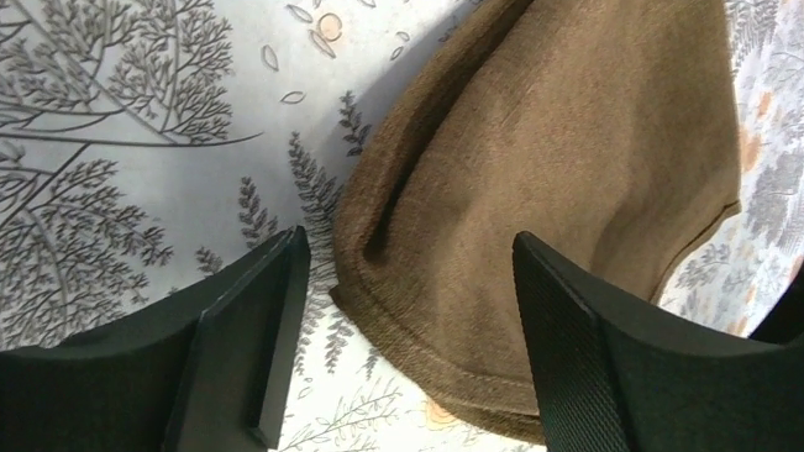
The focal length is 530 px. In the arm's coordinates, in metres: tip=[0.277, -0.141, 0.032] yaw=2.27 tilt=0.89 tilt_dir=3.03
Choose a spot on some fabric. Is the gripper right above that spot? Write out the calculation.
Fabric: pixel (558, 132)
Where the gripper would land: (391, 229)
Offset right in the image ≈ 0.088 m
Offset up in the image ≈ 0.014 m
Image right, in the arm's axes = (cos(yaw), sin(yaw)) = (cos(2.27), sin(2.27)) = (-0.644, 0.765)
Image up, in the arm's axes = (-sin(yaw), cos(yaw)) = (-0.765, -0.644)
Move = offset right × image right + offset up × image up = 0.088 × (-0.644, 0.765) + 0.014 × (-0.765, -0.644) = (-0.067, 0.058) m
Target = tip + move = (0.277, -0.141) + (-0.067, 0.058) = (0.210, -0.083) m
Length of the move = √((-0.067)² + 0.058²) = 0.089 m
Lined up (within 0.02 m)? 0.089 ≥ 0.02, so no
